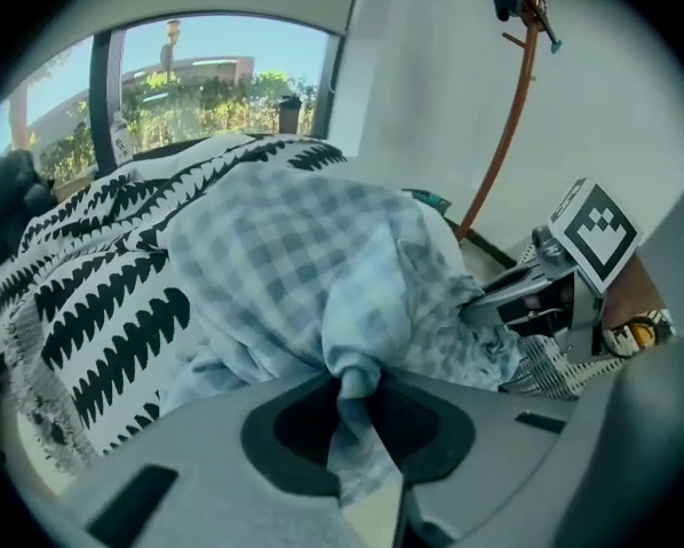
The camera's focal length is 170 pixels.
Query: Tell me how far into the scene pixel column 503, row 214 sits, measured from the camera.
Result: 91.8 cm
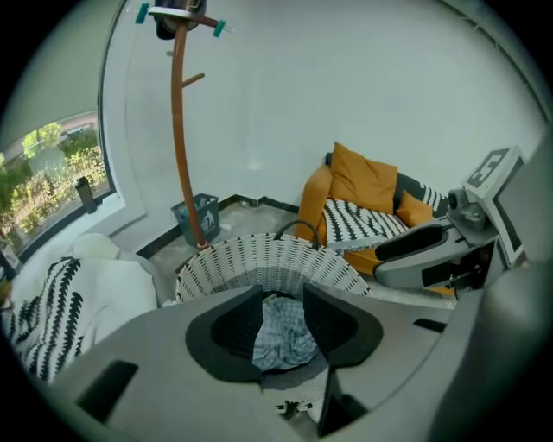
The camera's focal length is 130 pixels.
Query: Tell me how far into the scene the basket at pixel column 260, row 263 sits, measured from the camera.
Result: 40.6 cm
